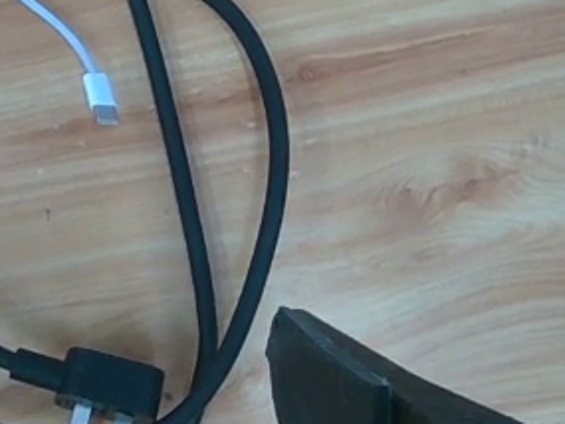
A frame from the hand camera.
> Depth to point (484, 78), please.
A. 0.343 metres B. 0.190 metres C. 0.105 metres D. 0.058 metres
A
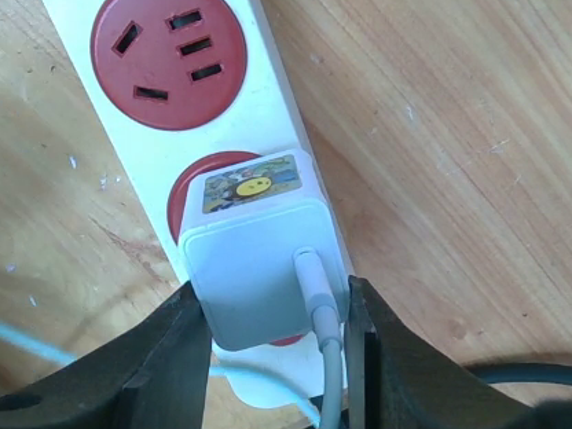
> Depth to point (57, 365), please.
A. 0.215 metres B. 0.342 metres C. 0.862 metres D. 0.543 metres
A
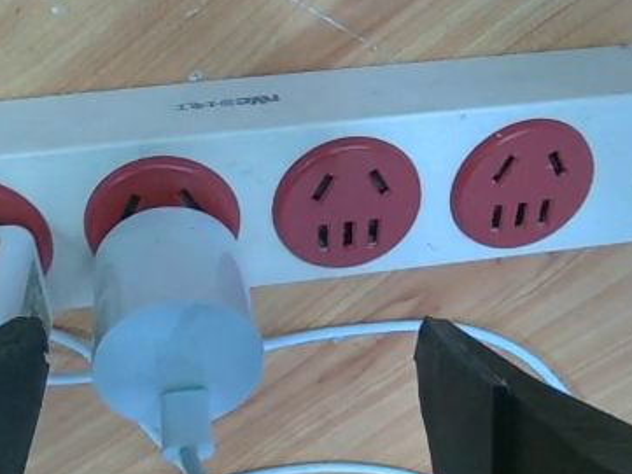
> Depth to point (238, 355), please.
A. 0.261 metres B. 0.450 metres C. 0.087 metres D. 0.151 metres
D
